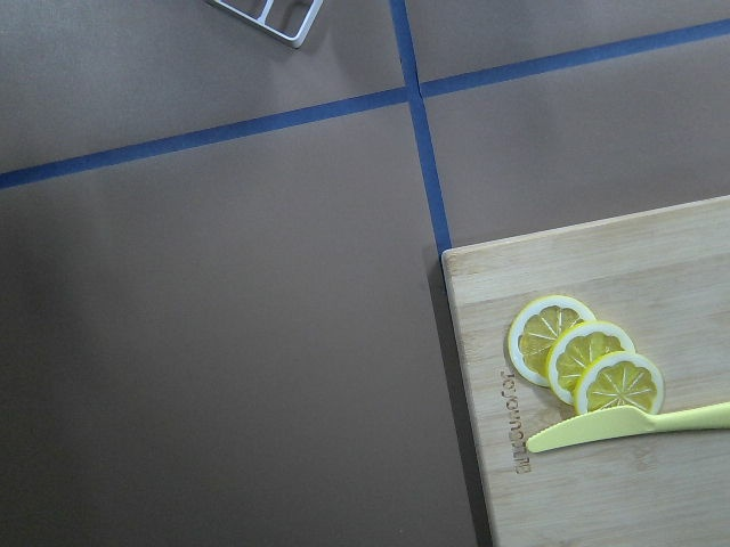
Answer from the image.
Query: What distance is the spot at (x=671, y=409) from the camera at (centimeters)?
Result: approx. 33.9 cm
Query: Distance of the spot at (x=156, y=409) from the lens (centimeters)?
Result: approx. 35.7 cm
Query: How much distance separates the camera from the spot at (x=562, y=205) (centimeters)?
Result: approx. 34.7 cm
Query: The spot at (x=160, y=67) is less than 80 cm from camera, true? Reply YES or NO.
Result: YES
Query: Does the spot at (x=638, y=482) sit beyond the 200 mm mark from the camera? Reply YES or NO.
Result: YES
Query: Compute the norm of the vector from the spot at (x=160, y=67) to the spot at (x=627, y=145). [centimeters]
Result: approx. 30.8 cm
